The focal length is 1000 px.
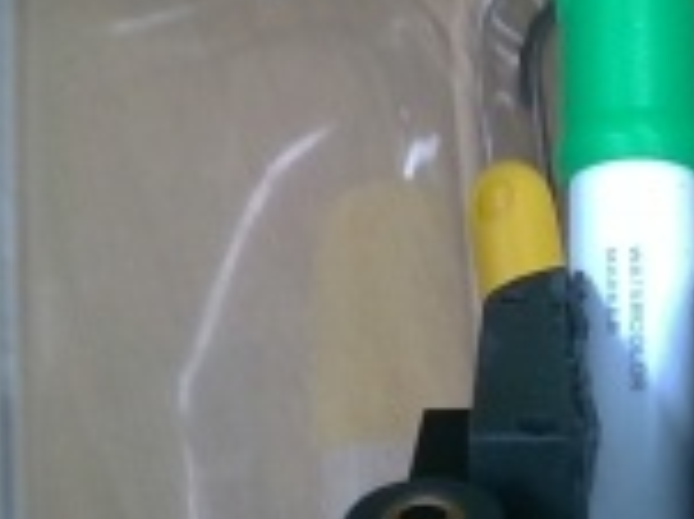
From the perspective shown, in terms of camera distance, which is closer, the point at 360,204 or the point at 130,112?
the point at 360,204

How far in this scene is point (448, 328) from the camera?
19.2cm

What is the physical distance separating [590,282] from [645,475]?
2.1cm

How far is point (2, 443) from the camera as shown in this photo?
0.218 m

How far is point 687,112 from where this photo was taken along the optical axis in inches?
4.03

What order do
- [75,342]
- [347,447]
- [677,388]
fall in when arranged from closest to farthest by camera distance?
[677,388] < [347,447] < [75,342]

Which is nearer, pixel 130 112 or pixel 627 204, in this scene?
pixel 627 204

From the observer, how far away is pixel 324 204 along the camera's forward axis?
20.7 centimetres

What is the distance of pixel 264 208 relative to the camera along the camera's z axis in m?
0.212

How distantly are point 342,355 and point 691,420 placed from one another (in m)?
0.114

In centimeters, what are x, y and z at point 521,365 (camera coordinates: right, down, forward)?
(1.5, 0.9, 8.2)

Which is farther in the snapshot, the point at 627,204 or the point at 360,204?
the point at 360,204

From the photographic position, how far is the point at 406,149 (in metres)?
0.204

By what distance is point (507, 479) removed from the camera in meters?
0.073

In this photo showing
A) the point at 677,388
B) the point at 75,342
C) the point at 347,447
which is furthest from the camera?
the point at 75,342

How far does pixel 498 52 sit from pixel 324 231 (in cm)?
5.0

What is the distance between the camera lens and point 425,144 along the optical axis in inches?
7.99

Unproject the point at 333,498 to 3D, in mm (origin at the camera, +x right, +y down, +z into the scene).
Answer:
(-2, 46, 193)

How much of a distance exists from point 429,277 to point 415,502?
4.95 inches

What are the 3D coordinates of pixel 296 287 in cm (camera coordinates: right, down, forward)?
(-0.9, 0.6, 20.5)

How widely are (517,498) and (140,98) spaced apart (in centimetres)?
17.1

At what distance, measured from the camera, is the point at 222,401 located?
0.205m

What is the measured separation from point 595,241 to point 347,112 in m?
0.117
